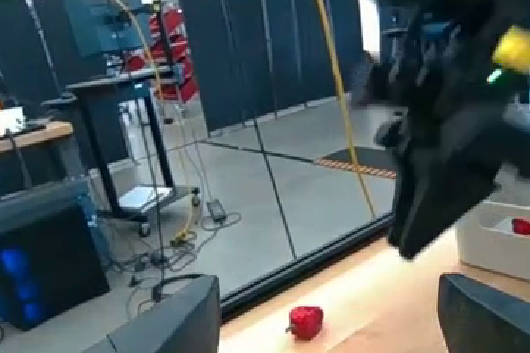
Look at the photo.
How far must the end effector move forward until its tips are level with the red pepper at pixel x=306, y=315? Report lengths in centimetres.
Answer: 29 cm
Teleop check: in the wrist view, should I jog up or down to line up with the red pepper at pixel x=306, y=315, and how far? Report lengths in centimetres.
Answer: 19 cm down
